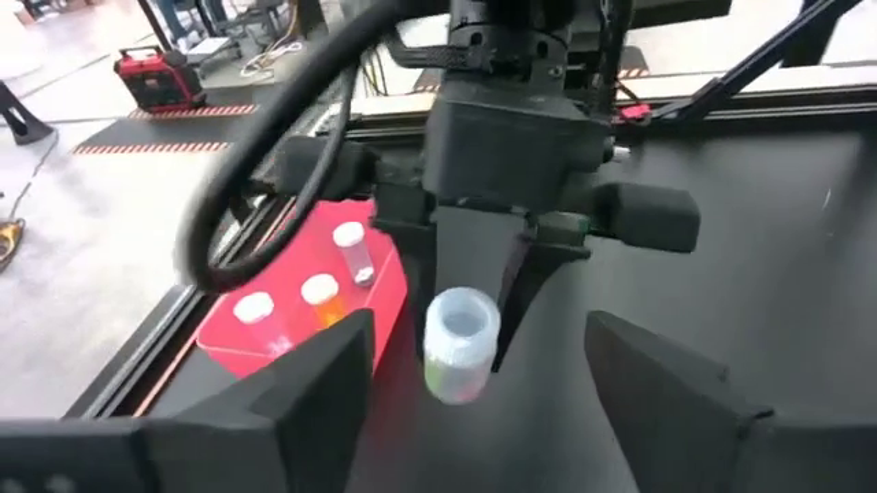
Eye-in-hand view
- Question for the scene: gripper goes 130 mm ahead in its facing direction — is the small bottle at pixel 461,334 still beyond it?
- No.
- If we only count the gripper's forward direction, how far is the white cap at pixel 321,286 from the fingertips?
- Roughly 229 mm.
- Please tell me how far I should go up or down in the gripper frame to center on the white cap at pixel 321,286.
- Down: 94 mm.
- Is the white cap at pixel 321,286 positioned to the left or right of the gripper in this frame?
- Left.
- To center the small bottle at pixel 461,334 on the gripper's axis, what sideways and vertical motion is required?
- Left: 2 mm, down: 47 mm.
